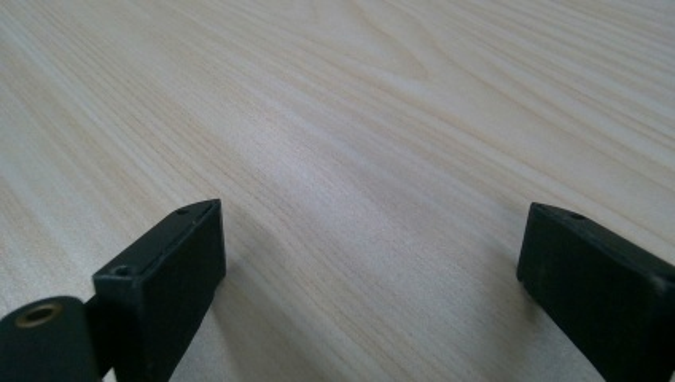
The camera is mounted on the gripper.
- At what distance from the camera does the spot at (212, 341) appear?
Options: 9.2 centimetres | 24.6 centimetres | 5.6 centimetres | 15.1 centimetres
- 9.2 centimetres
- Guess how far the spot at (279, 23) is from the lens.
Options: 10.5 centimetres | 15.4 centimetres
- 15.4 centimetres
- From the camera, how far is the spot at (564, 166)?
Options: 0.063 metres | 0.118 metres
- 0.118 metres
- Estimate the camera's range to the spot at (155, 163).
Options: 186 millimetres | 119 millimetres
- 119 millimetres
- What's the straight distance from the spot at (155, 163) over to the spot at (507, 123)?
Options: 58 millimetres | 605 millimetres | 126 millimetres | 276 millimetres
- 126 millimetres
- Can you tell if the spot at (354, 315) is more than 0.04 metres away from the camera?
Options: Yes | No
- Yes
